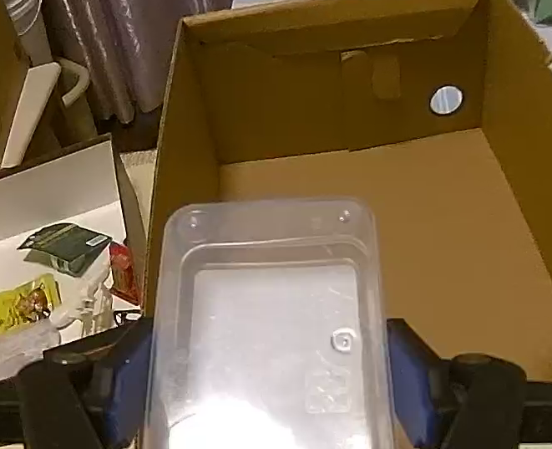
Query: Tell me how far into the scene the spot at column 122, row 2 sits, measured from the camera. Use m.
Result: About 1.57m.
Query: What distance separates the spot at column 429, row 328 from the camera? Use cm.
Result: Depth: 35cm.
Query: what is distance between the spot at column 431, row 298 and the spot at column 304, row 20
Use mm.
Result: Best guess: 192mm.
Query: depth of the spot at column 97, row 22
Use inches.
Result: 62in from the camera.
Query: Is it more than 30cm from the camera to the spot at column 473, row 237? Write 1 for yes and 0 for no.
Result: 1
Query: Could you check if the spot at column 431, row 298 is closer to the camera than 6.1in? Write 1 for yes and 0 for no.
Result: 0
